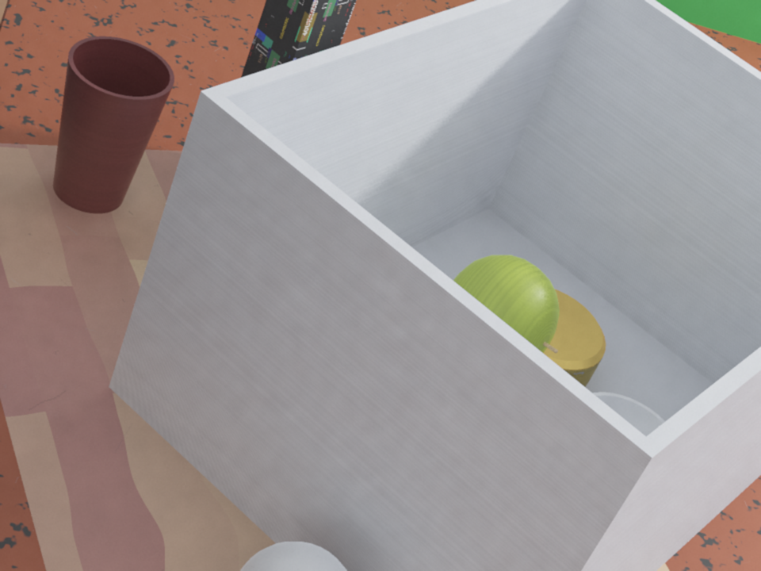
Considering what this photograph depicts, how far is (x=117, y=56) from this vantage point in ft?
3.465

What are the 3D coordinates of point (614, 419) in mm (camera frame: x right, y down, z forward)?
(108, 62, 728)

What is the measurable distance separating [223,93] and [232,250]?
0.084m

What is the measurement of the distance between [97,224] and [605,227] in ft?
1.218

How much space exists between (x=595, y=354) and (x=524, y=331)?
3.99 inches

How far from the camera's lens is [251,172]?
81.7cm

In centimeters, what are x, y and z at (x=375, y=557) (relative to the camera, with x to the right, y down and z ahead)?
(-0.3, 14.7, 85.3)

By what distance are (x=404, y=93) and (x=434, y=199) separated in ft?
0.528

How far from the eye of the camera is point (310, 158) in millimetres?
943

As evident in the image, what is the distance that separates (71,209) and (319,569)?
1.216 feet

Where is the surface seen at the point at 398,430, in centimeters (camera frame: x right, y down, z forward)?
(0.9, 7.4, 81.1)

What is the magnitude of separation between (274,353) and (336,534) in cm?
10.7

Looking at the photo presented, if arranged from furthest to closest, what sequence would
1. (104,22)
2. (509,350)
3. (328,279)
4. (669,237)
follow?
1. (104,22)
2. (669,237)
3. (328,279)
4. (509,350)

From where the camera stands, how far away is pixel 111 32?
125.0cm

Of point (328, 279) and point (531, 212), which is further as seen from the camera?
point (531, 212)

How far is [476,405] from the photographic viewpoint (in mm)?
772

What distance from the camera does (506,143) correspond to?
46.12 inches

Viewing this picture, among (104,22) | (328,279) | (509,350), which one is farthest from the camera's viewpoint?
(104,22)

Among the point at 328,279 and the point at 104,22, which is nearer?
the point at 328,279

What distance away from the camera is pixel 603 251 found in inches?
46.25

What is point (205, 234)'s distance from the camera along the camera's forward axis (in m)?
0.854

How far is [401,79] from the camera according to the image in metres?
0.970

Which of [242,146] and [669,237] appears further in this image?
[669,237]
